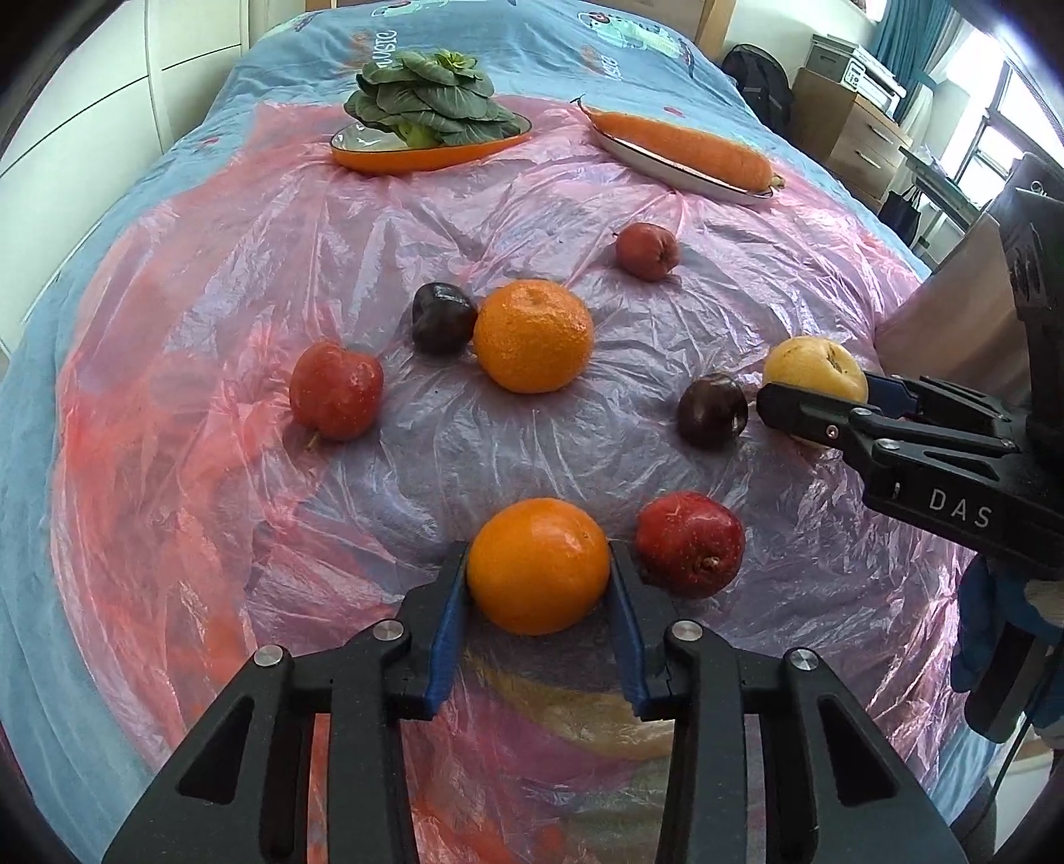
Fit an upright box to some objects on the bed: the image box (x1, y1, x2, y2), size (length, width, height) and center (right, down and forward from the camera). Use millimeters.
1. red fruit: [289, 342, 384, 441]; [30, 27, 24]; [-65, -11, 126] mm

